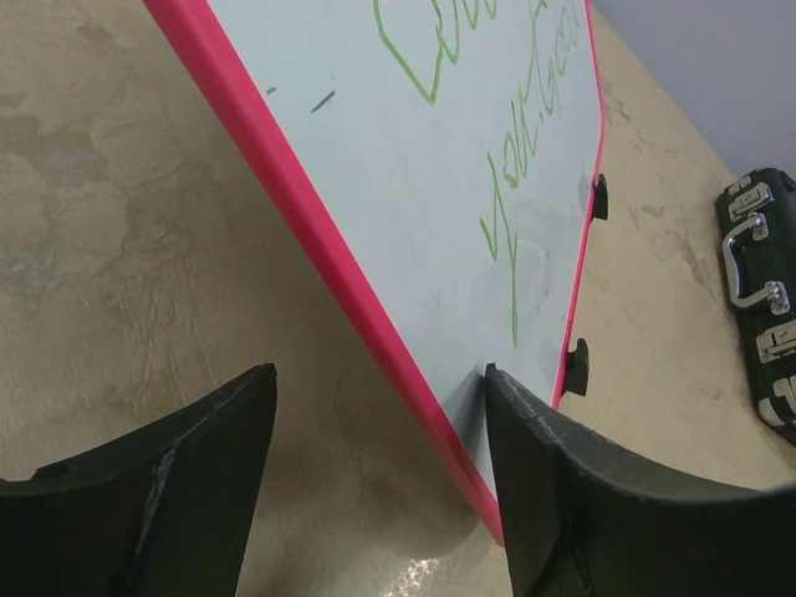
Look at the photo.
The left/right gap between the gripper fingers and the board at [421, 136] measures 0.5 inches right.
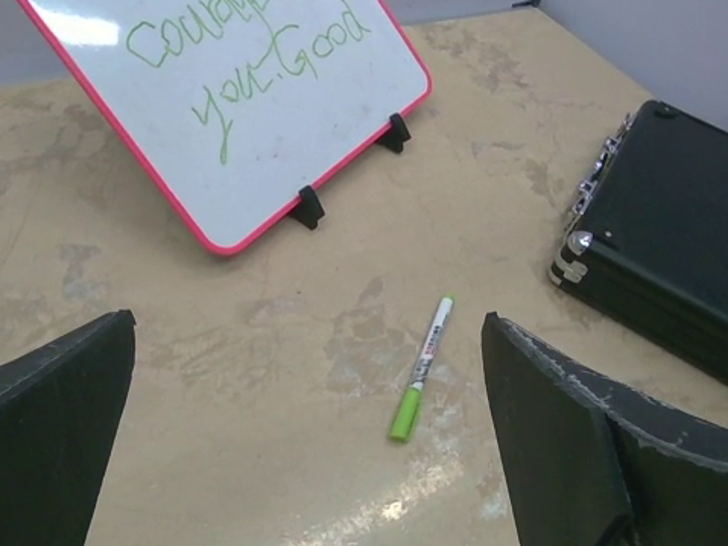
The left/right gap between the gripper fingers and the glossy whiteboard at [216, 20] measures 3.8 inches left.
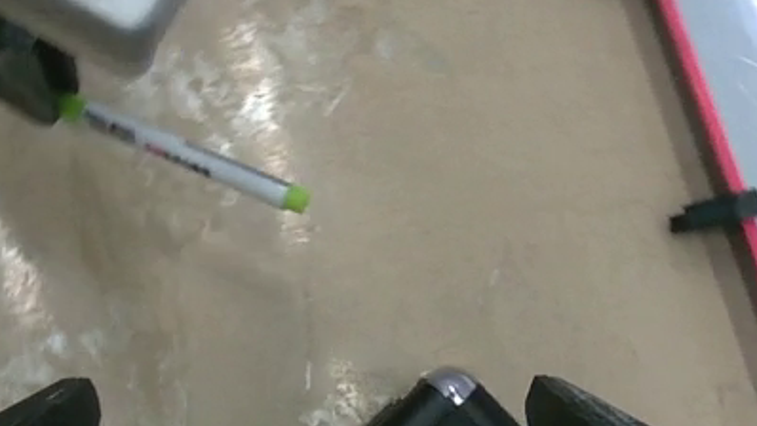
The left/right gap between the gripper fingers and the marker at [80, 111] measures 3.7 inches left.
